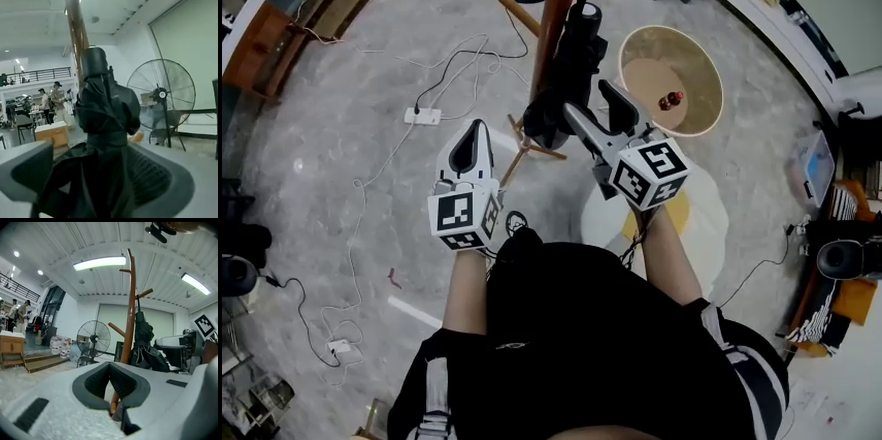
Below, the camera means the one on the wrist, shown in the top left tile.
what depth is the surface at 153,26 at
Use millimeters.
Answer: Close to 2207 mm.
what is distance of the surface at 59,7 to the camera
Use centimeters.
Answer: About 131.1 cm.
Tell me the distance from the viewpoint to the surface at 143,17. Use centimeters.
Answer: 205.6 cm.
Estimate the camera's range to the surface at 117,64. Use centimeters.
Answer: Roughly 344.2 cm.
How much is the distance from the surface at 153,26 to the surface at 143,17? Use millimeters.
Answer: Just about 337 mm.
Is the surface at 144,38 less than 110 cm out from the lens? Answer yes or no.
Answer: No.
